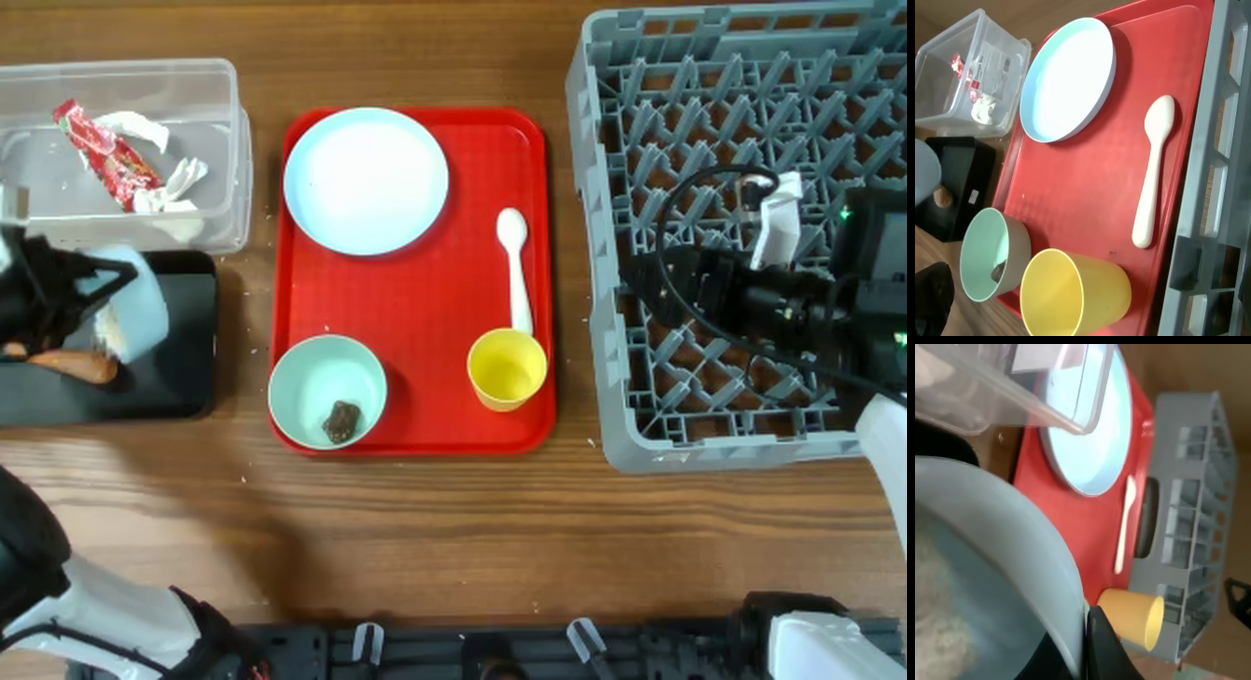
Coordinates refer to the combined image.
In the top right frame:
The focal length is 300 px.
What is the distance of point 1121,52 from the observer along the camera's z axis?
0.380 m

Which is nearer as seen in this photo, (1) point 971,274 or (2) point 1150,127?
(2) point 1150,127

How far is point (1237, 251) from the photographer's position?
22.2cm

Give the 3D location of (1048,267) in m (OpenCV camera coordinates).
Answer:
(-0.032, 0.092, 0.281)

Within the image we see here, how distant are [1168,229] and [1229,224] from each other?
0.074 meters

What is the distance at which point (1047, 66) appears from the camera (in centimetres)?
48.1

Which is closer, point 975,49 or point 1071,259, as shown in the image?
point 1071,259

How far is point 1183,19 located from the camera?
32.6cm

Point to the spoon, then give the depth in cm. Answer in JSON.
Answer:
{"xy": [1154, 168], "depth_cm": 29.7}

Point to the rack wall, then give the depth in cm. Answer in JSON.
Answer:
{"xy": [1202, 187], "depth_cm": 17.2}

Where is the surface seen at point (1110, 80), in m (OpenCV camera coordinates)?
(0.034, -0.105, 0.362)

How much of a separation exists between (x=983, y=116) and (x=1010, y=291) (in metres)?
0.270

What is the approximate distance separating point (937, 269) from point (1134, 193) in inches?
9.60

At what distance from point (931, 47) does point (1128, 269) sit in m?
0.623

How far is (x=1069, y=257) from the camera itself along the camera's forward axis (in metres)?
0.247

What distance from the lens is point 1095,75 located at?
39.9cm

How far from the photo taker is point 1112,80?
0.365 metres

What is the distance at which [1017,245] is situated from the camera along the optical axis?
1.245 feet

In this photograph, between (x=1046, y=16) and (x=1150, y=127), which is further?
(x=1046, y=16)
